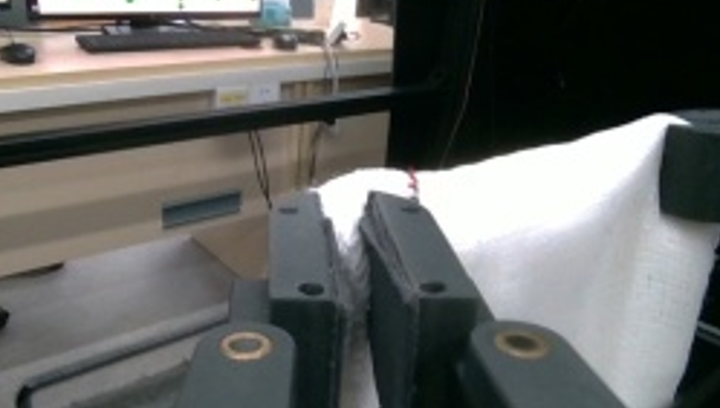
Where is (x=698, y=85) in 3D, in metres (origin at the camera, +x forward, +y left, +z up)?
(1.249, -0.619, 0.219)

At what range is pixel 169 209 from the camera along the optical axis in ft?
4.754

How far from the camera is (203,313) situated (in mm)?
1745

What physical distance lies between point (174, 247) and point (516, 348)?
83.22 inches

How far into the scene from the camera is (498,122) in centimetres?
150.7

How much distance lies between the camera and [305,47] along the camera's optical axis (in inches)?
62.88

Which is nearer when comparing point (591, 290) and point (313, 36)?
point (591, 290)

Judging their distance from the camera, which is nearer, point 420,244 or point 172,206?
point 420,244

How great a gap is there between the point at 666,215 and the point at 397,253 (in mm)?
113

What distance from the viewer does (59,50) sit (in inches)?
52.18

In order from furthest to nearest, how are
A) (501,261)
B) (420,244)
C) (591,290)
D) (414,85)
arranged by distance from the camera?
(414,85) > (591,290) > (501,261) > (420,244)

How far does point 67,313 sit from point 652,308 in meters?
1.750

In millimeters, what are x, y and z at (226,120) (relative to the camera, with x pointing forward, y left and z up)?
(1065, 231, 145)

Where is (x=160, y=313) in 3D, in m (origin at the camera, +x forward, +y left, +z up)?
(1.718, 0.565, -0.311)

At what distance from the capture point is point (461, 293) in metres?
0.080

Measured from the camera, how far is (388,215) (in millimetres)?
101

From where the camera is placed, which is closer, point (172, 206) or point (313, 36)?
point (172, 206)

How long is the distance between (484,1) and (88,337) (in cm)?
125.8

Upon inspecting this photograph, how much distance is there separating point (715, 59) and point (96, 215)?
125.2 centimetres

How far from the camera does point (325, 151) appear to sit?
66.31 inches

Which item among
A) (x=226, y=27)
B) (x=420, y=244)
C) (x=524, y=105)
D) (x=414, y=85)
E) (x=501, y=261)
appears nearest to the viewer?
(x=420, y=244)

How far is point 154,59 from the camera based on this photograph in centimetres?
135.7

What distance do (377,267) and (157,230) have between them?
1.437 metres
